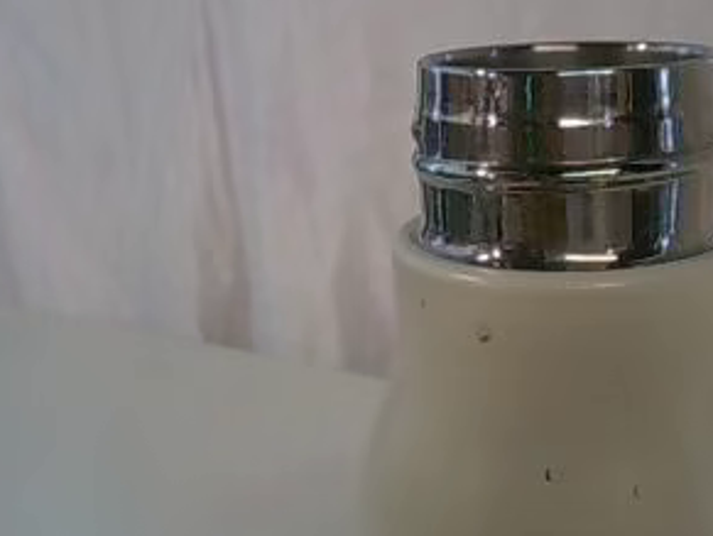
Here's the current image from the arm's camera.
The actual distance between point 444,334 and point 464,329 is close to 0.003m.
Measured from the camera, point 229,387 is 0.619m away.
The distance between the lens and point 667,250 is 0.113m.
